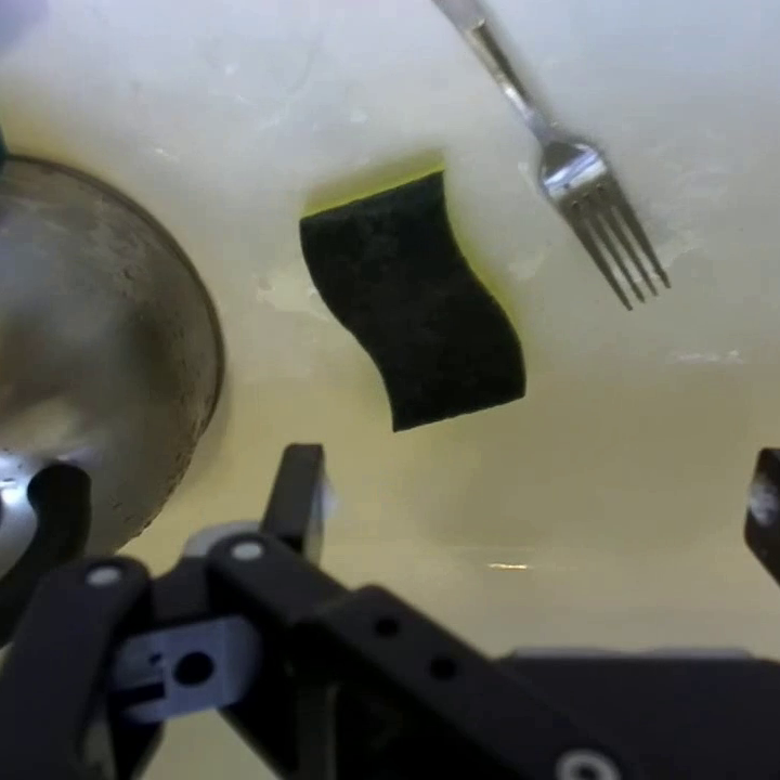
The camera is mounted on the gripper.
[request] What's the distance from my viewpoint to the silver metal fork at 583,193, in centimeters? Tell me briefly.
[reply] The silver metal fork at 583,193 appears at a camera distance of 34.6 centimeters.
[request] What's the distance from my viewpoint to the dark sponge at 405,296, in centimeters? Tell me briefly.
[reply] The dark sponge at 405,296 appears at a camera distance of 36.1 centimeters.
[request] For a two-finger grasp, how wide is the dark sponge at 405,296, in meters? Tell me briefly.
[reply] The span of the dark sponge at 405,296 from edge to edge is 0.062 meters.
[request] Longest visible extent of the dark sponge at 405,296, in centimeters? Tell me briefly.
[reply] Physically, the dark sponge at 405,296 is about 11.3 centimeters in length.
